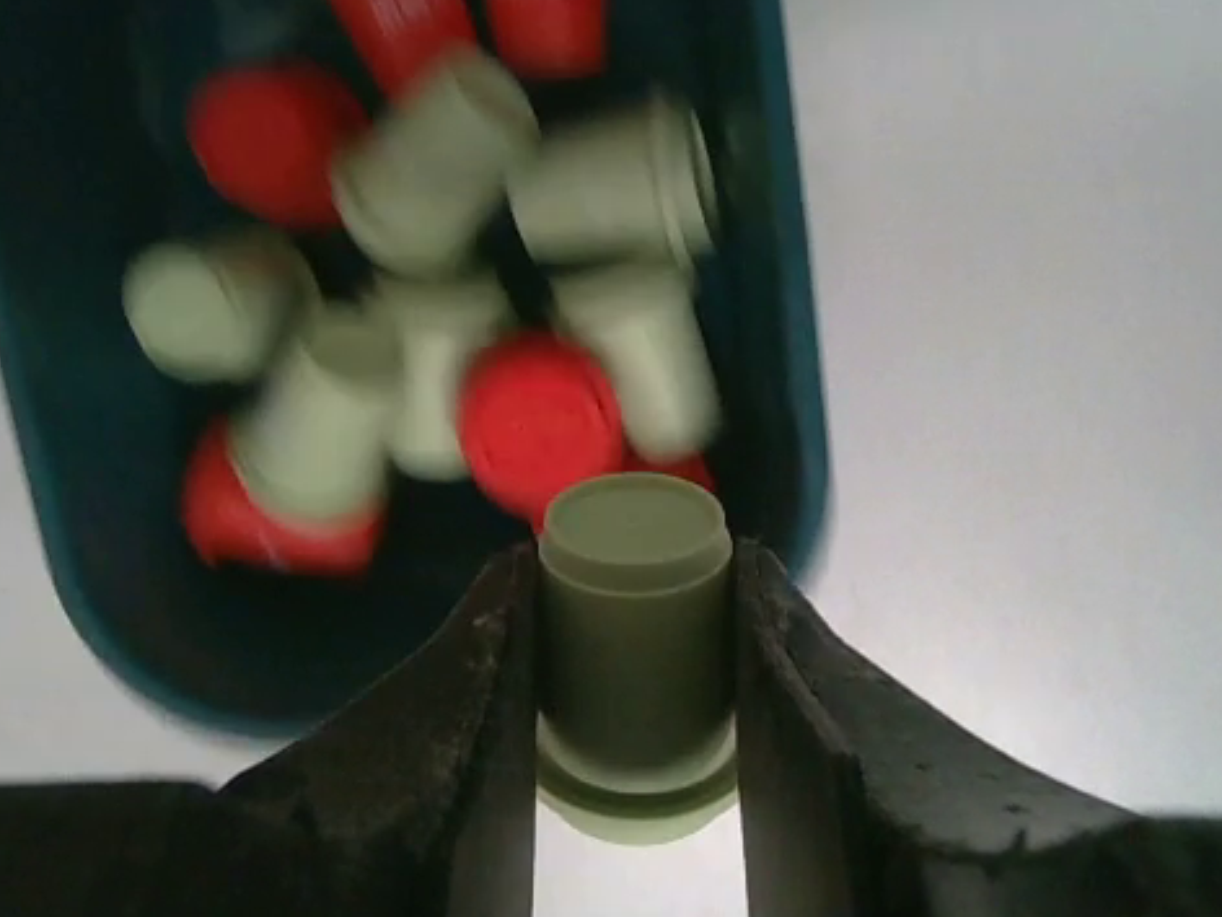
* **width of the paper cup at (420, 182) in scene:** 30 mm
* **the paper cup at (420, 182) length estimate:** 49 mm
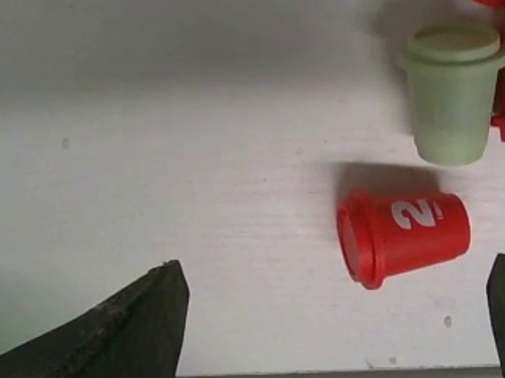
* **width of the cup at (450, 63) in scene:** 28 mm
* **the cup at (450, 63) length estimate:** 47 mm
